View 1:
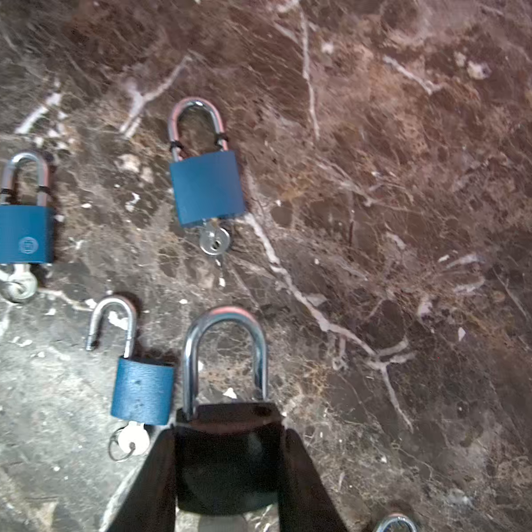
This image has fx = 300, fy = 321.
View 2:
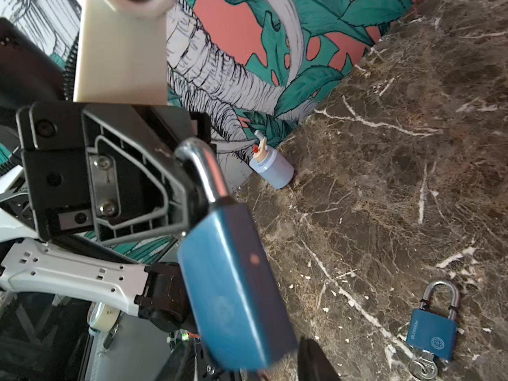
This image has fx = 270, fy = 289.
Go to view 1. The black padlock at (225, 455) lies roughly 1.0 cm from the fingertips.
